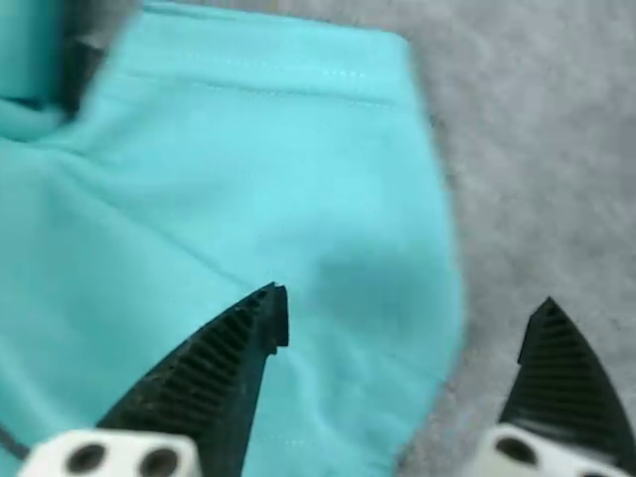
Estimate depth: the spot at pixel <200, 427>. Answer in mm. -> Along the camera's viewing axis, the spot at pixel <200, 427> is 82 millimeters out.
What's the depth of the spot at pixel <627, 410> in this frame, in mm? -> In camera coordinates, the spot at pixel <627, 410> has a depth of 176 millimeters.
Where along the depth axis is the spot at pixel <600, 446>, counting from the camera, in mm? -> Looking through the camera, the spot at pixel <600, 446> is about 73 millimeters away.
